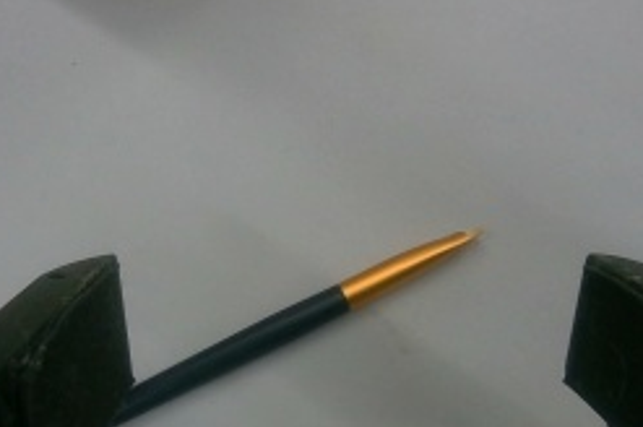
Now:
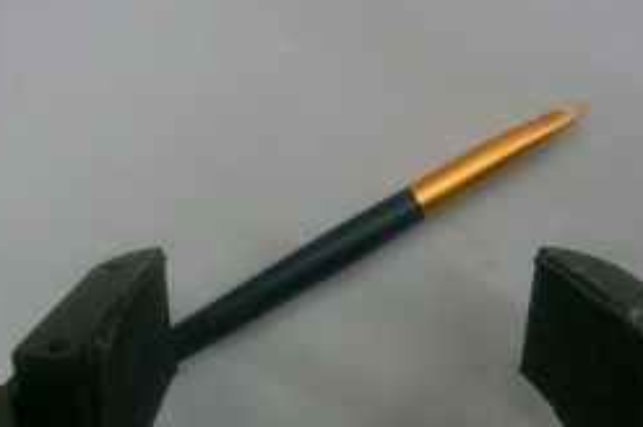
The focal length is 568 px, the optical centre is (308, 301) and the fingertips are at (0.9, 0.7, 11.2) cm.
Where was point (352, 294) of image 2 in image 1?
[286, 370]
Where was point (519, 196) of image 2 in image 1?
[431, 297]
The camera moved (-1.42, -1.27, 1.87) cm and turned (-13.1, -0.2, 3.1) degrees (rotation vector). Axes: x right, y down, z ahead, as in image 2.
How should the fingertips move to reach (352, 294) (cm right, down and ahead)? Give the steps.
Same point in image 1: (286, 370)
Lens distortion: small
Without the rotation = (286, 370) rotated by (13.1, 0.2, -3.1) degrees = (288, 241)
Disparity in x = 288 - 352 = -64 px
Pixels from centre = 288 - 308 = -20 px
Depth = (focal length · move right - pixels from centre · move ahead) / disparity = (568 · (-1.42) - (-20) · 1.87) / (-64) = (-806.56 - (-37.4)) / (-64) = -769.16 / (-64) = 12.0 cm
Right of the camera = (x - centre x) · depth / focal length = (352 - 308) · 12.0 / 568 = 0.9 cm
Down from the camera = (y - centre y) · depth / focal length = (294 - 301) · 12.0 / 568 = -0.1 cm
Offset = (right, down, depth) - fingertips = (0.9, -0.1, 12.0) - (0.9, 0.7, 11.2) = (0.0, -0.8, 0.8) cm
Between the fingers? maybe
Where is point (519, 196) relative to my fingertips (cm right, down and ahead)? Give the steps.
Same point in image 1: (431, 297)
Lens distortion: small
Without the rotation = (431, 297) rotated by (13.1, 0.2, -3.1) degrees = (433, 158)
Disparity in x = 433 - 519 = -86 px
Pixels from centre = 433 - 308 = 125 px
Depth = (focal length · move right - pixels from centre · move ahead) / disparity = (568 · (-1.42) - 125 · 1.87) / (-86) = (-806.56 - 233.75) / (-86) = -1040.31 / (-86) = 12.1 cm
Right of the camera = (x - centre x) · depth / focal length = (519 - 308) · 12.1 / 568 = 4.5 cm
Down from the camera = (y - centre y) · depth / focal length = (196 - 301) · 12.1 / 568 = -2.2 cm
Offset = (right, down, depth) - fingertips = (4.5, -2.2, 12.1) - (0.9, 0.7, 11.2) = (3.6, -2.9, 0.9) cm
Between the fingers? no
